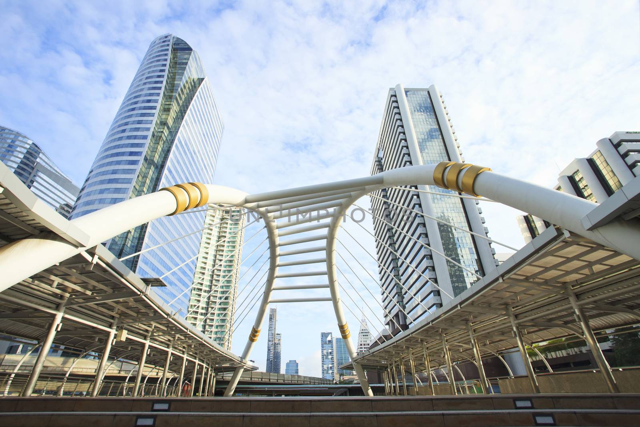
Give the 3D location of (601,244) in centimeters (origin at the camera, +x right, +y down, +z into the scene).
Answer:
(557, 61, 652)

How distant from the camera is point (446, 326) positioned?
716 inches

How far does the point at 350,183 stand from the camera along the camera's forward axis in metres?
14.7

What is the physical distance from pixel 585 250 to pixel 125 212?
1242cm

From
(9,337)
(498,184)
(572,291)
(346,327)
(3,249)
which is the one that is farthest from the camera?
(346,327)

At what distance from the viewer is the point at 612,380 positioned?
1070cm

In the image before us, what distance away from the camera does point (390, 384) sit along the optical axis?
170 ft

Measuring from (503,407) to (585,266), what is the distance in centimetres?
573

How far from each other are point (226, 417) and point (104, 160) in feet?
277

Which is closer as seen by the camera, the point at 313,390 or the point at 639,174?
the point at 639,174

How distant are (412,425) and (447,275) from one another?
65.0 meters

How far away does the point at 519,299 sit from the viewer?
13.7 m

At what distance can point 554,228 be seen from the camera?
25.8ft

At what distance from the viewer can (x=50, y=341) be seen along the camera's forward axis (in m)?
12.1

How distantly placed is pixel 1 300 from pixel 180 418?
9.54 m

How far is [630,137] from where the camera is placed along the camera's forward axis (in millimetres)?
55844

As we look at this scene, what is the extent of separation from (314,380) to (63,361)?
4942cm

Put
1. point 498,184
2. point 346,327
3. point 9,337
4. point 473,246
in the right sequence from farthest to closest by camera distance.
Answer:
point 473,246 → point 346,327 → point 9,337 → point 498,184

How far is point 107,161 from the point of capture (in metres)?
74.1

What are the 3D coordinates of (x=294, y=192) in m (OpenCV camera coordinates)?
(-1.17, -0.96, 14.98)

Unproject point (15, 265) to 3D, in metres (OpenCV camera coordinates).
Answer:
(-5.56, 0.95, 6.04)

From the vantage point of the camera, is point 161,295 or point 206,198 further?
point 161,295

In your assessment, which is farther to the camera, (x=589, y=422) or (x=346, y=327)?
(x=346, y=327)
